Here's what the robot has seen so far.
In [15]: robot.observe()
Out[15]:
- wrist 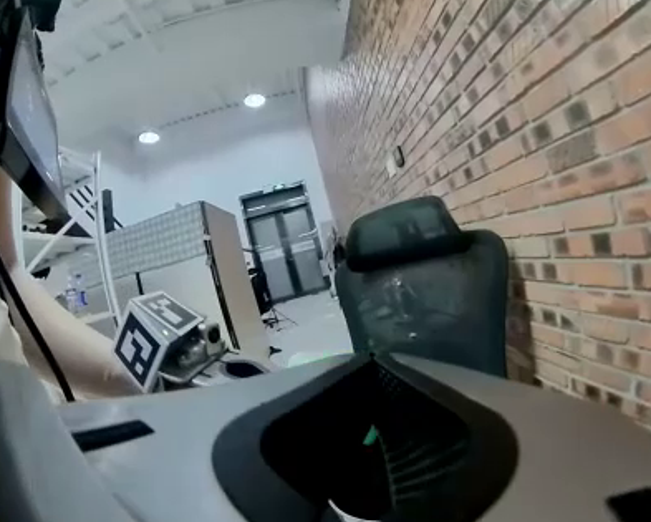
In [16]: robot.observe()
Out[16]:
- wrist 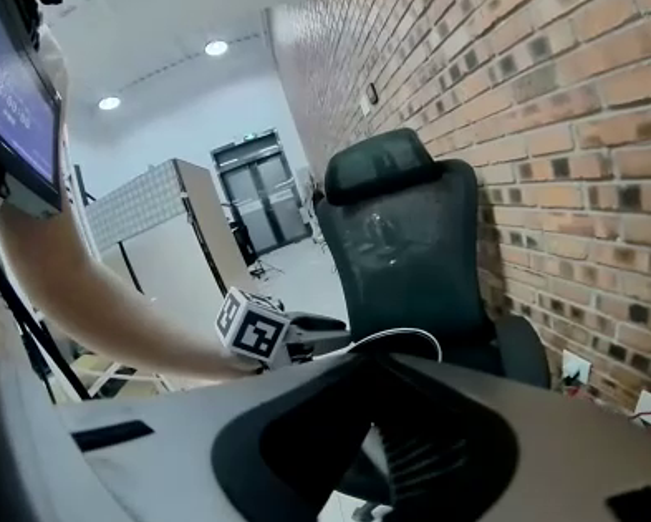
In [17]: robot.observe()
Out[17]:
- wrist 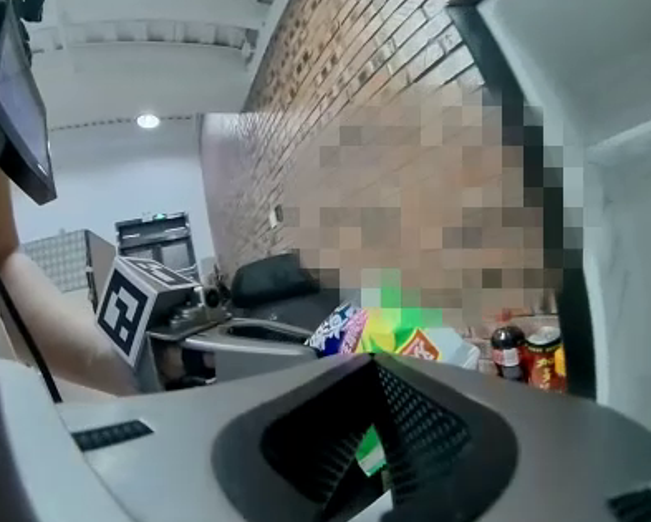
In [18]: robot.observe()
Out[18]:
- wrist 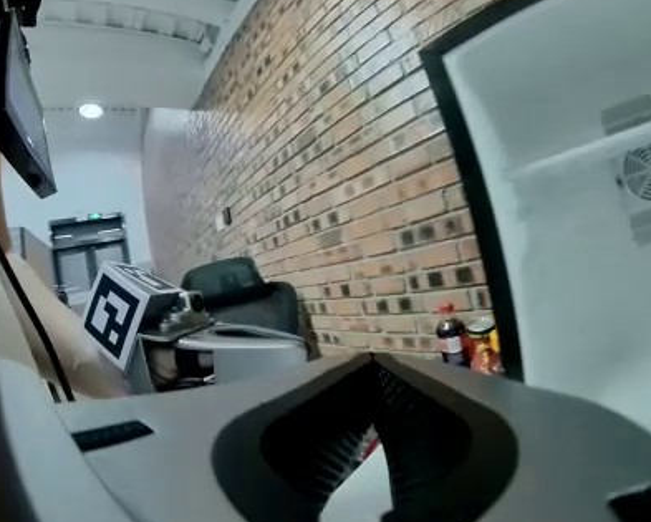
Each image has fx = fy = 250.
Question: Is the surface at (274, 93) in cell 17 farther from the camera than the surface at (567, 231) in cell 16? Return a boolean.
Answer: true

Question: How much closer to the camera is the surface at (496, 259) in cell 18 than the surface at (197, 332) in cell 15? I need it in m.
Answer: 0.09 meters

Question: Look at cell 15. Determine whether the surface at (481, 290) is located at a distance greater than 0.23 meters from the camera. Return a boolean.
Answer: true

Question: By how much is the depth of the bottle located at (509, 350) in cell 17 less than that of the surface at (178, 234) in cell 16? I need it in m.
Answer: 1.83 meters

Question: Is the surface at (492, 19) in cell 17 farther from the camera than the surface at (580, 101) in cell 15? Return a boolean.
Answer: false

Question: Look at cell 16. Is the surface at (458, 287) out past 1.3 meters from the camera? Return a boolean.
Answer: false

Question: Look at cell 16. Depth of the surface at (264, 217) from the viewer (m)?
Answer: 5.86 meters

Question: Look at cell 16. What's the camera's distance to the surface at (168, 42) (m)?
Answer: 3.67 meters

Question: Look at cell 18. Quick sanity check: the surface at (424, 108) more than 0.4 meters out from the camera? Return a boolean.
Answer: true

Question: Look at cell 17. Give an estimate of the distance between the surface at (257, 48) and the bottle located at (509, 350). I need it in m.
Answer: 2.04 meters

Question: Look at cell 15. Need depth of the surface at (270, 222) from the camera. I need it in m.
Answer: 5.92 meters

